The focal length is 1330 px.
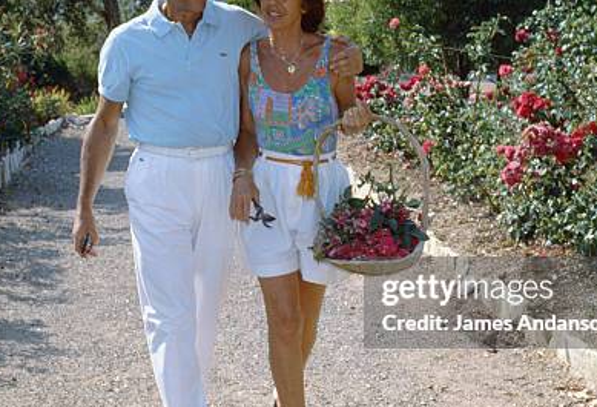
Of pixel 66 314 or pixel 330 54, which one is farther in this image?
pixel 66 314

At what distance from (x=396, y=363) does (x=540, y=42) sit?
314 centimetres

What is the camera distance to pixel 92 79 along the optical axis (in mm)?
25495

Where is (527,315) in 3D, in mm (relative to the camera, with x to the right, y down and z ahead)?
(1041, 510, 6070)

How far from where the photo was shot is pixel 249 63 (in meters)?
4.50

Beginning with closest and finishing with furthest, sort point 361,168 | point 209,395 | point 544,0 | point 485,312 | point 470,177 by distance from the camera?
1. point 209,395
2. point 485,312
3. point 470,177
4. point 361,168
5. point 544,0

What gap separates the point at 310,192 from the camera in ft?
14.5

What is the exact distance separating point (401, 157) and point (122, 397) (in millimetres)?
5468

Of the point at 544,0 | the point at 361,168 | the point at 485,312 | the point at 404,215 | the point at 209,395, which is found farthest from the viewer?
the point at 544,0

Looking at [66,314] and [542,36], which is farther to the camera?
[542,36]

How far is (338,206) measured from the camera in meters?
4.37

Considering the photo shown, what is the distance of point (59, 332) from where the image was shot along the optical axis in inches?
255

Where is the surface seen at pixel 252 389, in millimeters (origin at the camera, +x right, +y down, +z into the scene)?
(-192, 772, 5530)

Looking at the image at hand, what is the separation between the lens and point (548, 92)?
739cm

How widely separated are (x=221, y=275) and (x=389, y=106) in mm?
5979

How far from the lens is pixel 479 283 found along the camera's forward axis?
659 centimetres

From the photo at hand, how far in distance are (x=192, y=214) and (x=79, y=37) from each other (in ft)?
95.1

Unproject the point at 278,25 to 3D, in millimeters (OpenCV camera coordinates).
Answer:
(-65, -584, 4356)

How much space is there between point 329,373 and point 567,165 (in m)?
2.00

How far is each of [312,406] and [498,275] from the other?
165 centimetres

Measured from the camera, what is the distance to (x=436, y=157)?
9122mm

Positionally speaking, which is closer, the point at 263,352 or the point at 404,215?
the point at 404,215

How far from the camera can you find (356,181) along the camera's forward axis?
33.2 ft
